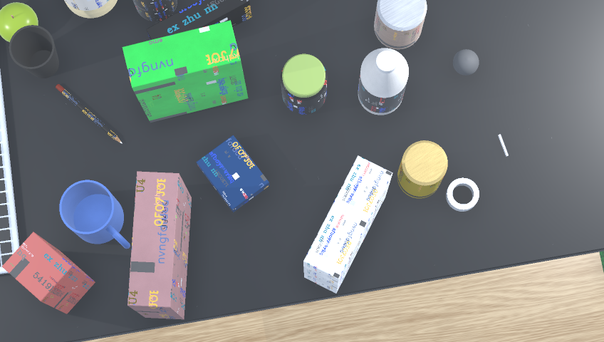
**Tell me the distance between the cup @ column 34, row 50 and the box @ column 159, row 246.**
That's roughly 0.44m.

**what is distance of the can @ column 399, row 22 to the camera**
2.08m.

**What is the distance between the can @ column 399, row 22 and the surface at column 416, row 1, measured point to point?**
Approximately 0.04m.

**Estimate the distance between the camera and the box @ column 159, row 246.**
Roughly 1.92m from the viewpoint.

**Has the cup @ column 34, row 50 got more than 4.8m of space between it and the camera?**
no

